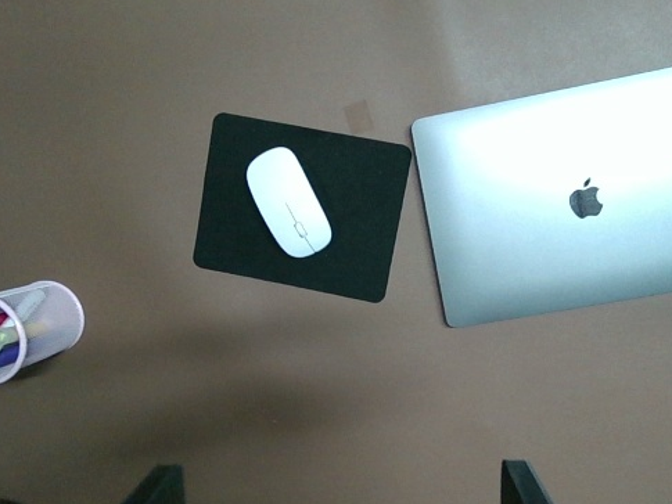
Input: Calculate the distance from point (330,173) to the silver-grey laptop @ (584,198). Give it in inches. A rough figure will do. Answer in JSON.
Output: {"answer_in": 10}
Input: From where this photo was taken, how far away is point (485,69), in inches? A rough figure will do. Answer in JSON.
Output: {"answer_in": 20}
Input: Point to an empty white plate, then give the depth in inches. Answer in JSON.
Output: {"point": null, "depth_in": null}
